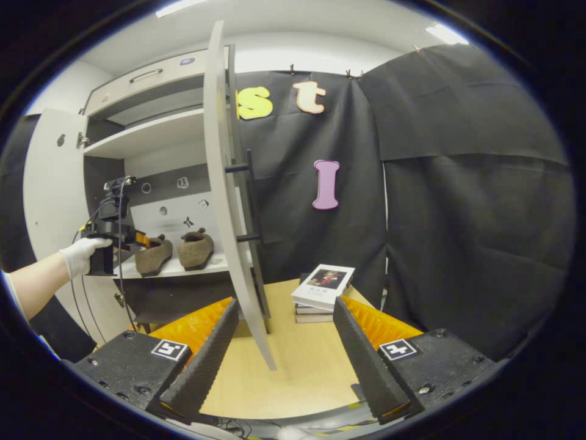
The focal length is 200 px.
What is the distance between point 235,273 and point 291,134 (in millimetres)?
980

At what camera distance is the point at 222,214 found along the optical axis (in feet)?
0.670

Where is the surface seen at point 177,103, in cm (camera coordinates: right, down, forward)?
(-43.3, -51.7, 52.5)

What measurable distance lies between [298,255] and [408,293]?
80.0 cm

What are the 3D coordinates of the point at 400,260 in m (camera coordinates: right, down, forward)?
(0.700, 0.290, 1.099)

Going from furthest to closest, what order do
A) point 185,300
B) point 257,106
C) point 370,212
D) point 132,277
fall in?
point 370,212 → point 257,106 → point 185,300 → point 132,277

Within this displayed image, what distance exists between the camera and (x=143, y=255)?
15.74 inches

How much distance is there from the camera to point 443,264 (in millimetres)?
749

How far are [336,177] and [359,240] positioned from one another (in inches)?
18.35

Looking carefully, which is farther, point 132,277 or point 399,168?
point 399,168

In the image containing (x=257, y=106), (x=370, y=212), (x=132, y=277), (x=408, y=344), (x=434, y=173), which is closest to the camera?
(x=408, y=344)

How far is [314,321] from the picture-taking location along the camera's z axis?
1.995ft

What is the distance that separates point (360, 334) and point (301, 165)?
103.2 centimetres

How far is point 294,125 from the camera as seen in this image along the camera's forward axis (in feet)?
3.208

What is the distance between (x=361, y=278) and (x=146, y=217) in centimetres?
133.4

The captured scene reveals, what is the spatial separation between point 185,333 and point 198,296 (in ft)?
2.198

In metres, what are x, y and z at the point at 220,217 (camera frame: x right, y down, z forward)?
(-0.080, -0.003, 0.204)

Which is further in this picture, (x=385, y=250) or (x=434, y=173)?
(x=385, y=250)

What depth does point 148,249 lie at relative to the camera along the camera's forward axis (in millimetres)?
429

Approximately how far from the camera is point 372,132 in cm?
102.2

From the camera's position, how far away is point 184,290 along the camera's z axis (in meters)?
0.658

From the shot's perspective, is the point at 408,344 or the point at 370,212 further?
the point at 370,212

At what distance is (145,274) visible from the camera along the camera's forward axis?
39.5 centimetres
